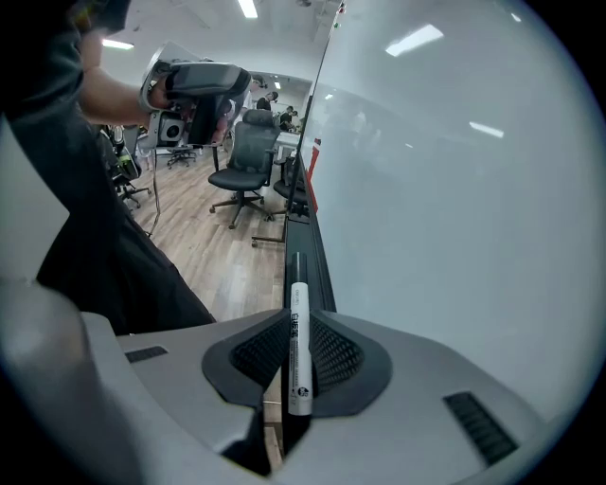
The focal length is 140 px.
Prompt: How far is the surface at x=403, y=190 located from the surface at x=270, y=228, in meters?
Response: About 1.596 meters, straight-line.

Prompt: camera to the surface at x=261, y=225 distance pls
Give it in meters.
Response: Roughly 1.609 meters from the viewpoint.

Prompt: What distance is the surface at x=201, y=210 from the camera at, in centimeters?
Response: 154.5 centimeters from the camera.

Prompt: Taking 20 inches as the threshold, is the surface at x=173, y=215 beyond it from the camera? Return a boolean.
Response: true

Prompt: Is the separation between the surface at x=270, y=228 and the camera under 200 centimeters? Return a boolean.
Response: true

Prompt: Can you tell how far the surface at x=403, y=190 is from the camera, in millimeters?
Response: The depth is 79 millimeters.

